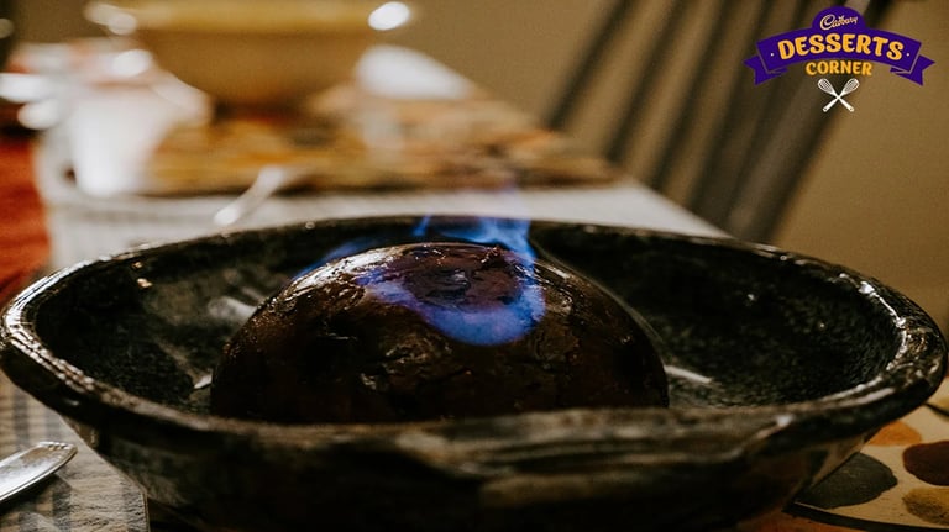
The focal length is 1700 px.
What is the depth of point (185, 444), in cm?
50.4
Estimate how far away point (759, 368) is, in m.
0.71
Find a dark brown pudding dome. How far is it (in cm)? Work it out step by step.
Position in the image: (434, 343)
Edge pixels: (226, 351), (649, 336)
Apparent size = sqrt((649 - 226)^2 + (351 - 336)^2) = 423 px
Real size: about 14.8 cm
Depth = focal length * real size / apparent size = 1700 * 14.8 / 423 = 59.5 cm
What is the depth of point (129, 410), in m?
0.52
